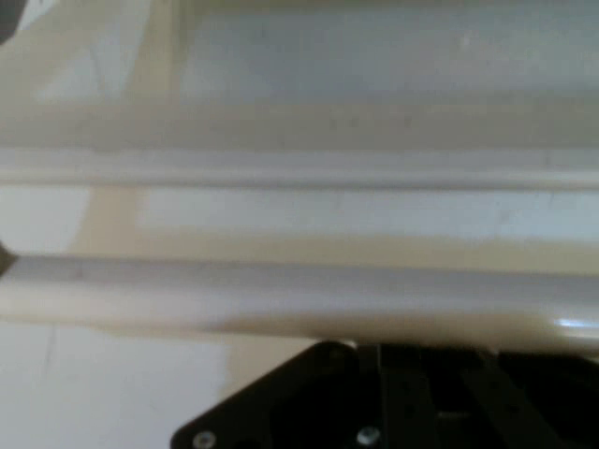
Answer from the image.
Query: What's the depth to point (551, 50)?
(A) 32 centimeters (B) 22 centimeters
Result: A
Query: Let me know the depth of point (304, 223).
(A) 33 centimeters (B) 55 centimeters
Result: A
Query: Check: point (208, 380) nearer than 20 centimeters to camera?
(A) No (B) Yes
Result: A
